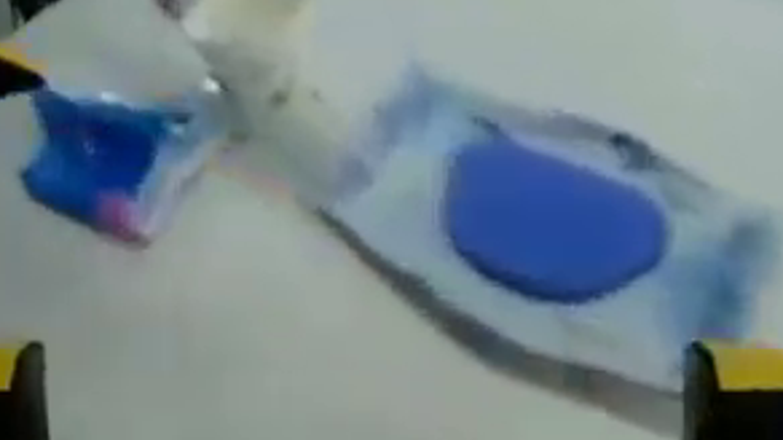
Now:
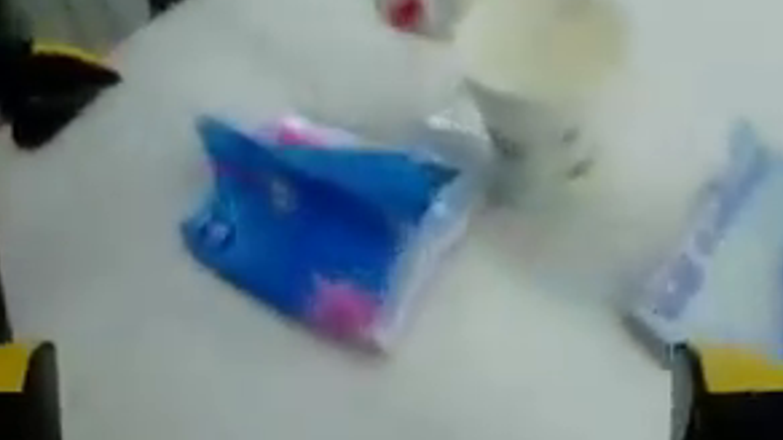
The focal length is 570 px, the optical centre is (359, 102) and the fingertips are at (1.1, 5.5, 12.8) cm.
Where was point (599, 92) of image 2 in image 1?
[285, 44]
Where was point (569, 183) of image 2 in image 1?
[278, 112]
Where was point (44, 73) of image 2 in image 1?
out of view
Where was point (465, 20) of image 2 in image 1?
[199, 4]
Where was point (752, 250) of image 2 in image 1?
[418, 156]
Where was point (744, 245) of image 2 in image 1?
[412, 152]
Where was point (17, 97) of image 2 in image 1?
out of view
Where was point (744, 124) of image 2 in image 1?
[418, 63]
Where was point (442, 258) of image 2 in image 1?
[193, 176]
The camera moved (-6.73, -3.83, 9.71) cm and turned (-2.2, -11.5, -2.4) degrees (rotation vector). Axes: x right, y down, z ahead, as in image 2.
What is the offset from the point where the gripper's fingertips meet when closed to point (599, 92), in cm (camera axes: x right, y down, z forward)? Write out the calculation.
In image 1: (285, 44)
Lens distortion: too large to triangulate
Depth by eye ≈ 18.6 cm
Right of the camera ≈ 8.4 cm
Down from the camera ≈ -0.3 cm
Offset = (right, down, depth) − fingertips = (8.4, -0.3, 18.6) − (1.1, 5.5, 12.8) = (7.3, -5.8, 5.8) cm
Would closing now pinch that exact spot? no
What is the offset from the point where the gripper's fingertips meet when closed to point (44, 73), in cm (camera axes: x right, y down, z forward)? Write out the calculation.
In image 1: out of view, so can't triangulate
Depth by eye ≈ 24.9 cm
Right of the camera ≈ -15.4 cm
Down from the camera ≈ -1.4 cm
Offset = (right, down, depth) − fingertips = (-15.4, -1.4, 24.9) − (1.1, 5.5, 12.8) = (-16.5, -6.9, 12.1) cm
Would closing now pinch that exact spot? no
